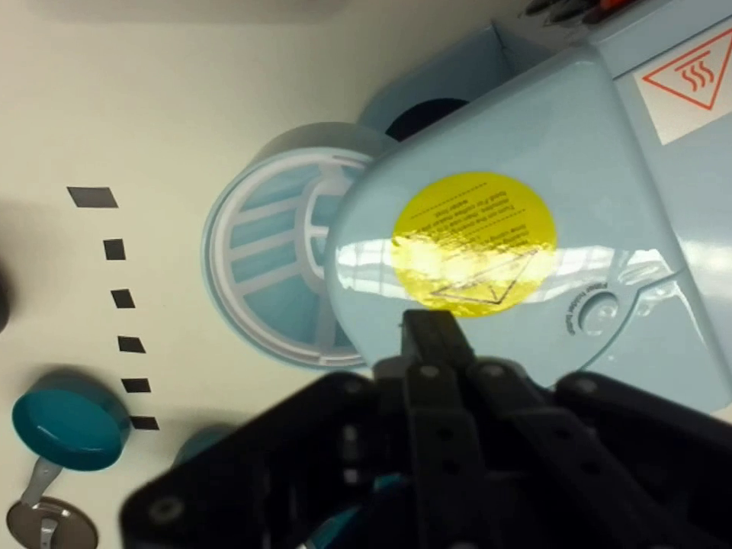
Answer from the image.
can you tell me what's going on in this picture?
a black gripper is over a light blue toy-like coffee maker on a pale surface, with small teal cookware and a row of dark marks nearby.

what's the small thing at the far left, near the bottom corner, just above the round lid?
a small teal toy pan

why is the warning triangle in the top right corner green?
it's not green, it's red

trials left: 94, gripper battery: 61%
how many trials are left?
there are 94 trials left.

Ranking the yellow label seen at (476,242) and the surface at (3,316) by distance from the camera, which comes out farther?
the surface at (3,316)

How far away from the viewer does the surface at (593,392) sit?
about 121 mm

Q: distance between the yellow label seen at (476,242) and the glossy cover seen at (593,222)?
about 44 mm

